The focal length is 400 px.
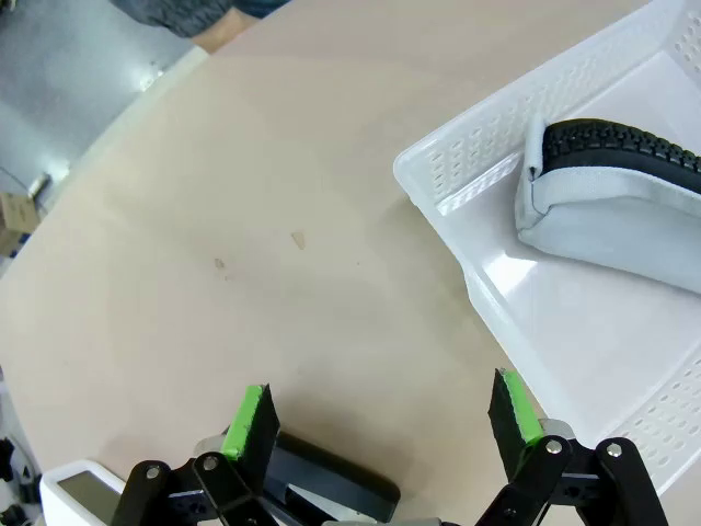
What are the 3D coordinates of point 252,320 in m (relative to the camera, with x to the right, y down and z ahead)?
(-0.065, 0.034, 0.258)

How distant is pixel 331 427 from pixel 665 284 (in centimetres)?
24.1

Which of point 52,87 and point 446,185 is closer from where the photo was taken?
point 446,185

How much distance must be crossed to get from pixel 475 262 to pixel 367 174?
9.0 cm

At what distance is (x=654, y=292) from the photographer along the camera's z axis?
20.7 cm

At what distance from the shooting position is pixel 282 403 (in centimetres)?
24.7

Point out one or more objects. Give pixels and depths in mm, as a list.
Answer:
- pouch (613, 203): 162 mm
- box (78, 490): 221 mm
- stapler (322, 490): 207 mm

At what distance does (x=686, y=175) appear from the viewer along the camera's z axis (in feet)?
0.416

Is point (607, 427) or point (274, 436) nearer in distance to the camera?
point (274, 436)

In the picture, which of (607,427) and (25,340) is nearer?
(607,427)

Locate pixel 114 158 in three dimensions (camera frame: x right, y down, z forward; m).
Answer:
(-0.213, -0.100, 0.305)

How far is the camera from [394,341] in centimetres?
23.9

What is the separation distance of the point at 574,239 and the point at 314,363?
0.172m

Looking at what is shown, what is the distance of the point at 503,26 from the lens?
253mm

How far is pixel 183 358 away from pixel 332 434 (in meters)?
0.119

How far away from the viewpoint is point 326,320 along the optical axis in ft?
0.815

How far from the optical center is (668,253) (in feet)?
0.568

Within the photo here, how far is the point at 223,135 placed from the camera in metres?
0.284
